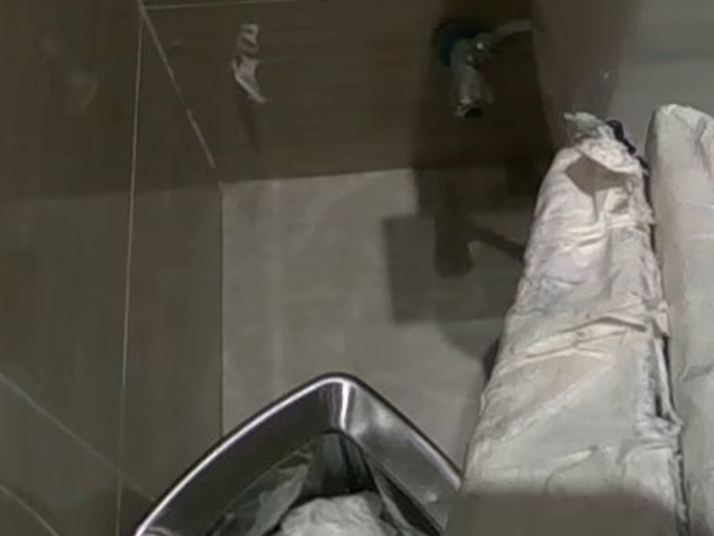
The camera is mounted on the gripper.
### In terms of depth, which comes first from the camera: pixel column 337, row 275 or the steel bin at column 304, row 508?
the steel bin at column 304, row 508

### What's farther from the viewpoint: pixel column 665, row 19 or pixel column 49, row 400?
pixel column 49, row 400

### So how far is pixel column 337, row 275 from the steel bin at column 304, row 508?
~33.3 centimetres

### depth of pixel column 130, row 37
~79.1 centimetres

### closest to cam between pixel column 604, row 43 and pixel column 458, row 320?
pixel column 604, row 43

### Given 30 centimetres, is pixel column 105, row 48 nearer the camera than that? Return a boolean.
false

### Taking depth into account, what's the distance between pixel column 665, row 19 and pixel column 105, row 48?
~42.2 centimetres

